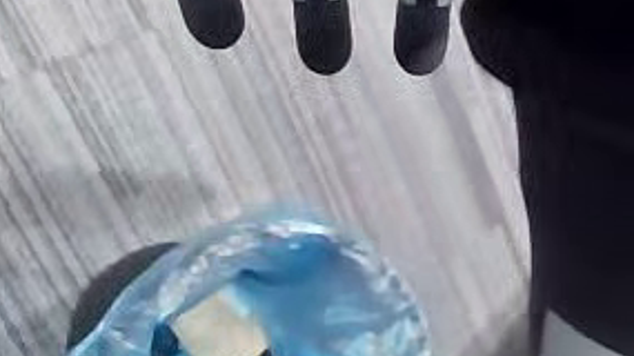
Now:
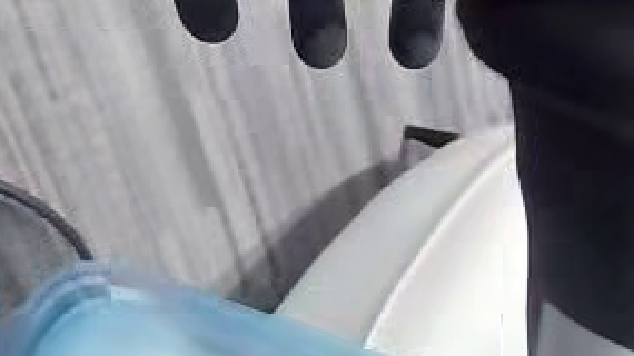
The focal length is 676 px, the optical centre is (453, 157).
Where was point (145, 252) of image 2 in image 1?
[438, 274]
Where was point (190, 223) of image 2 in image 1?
[475, 244]
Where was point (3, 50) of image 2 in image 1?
[310, 97]
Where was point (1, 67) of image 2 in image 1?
[309, 114]
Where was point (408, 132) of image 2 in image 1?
out of view
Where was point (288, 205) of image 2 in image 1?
hidden
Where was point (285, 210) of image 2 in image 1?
hidden
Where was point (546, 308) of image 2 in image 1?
on the gripper
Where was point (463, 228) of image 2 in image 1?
out of view
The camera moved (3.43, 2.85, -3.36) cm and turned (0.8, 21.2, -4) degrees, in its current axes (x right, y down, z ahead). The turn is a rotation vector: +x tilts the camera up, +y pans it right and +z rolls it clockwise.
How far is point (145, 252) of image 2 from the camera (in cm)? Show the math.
Same point in image 1: (438, 274)
Lens distortion: small
Corrected for the turn = (438, 274) rotated by (-0.8, -21.2, 4) degrees = (164, 283)
Disparity in y = 283 − 252 = 31 px
Pixels from centre = 283 − 157 = 126 px
Depth = (focal length × move down − pixels from centre × move ahead) ÷ disparity = (676 × 2.85 − 126 × (-3.36)) ÷ 31 = (1926.6 − (-423.36)) ÷ 31 = 2349.96 ÷ 31 = 75.8 cm
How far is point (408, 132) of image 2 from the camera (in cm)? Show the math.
Same point in image 1: out of view, so can't triangulate
Depth ≈ 115.8 cm
